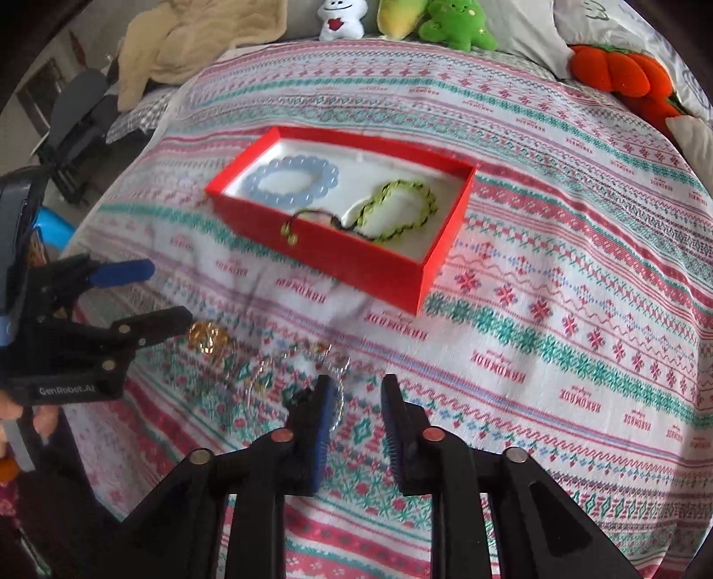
Need depth of point (534,239) from the camera. [centimeters] Return JSON.
=> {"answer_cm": 18.0}
Given point (492,203) and point (352,414), return the one closer to the camera. Return JSON.
=> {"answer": "point (352,414)"}
Which is the far one, point (396,121) or point (184,326)? Return JSON.
=> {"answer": "point (396,121)"}
From this vantage point, how far off is point (263,159)? [centimeters] Return JSON.
=> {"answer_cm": 20.3}
Need depth of point (518,384) from the camera. [centimeters] Return JSON.
=> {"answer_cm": 14.8}
